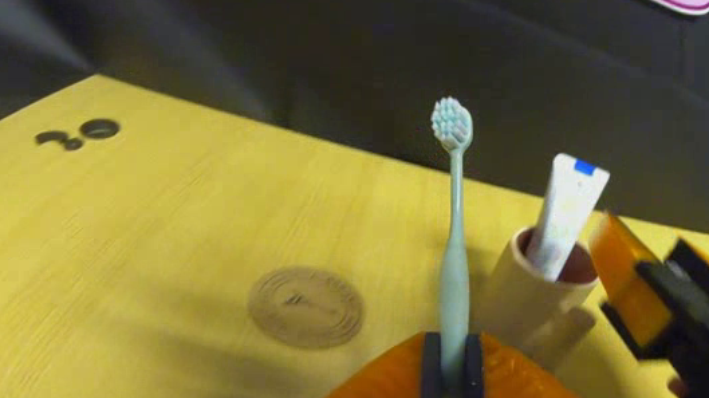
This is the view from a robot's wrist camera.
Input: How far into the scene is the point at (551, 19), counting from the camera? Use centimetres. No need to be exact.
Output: 38 centimeters
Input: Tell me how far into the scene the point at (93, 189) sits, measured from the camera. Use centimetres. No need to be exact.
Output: 38 centimeters
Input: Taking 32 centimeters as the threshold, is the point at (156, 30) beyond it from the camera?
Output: yes
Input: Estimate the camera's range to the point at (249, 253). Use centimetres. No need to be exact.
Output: 37 centimeters
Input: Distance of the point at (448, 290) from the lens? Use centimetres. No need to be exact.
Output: 14 centimeters
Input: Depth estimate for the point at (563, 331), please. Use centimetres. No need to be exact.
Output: 26 centimeters
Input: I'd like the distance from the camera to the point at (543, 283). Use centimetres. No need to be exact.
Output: 26 centimeters
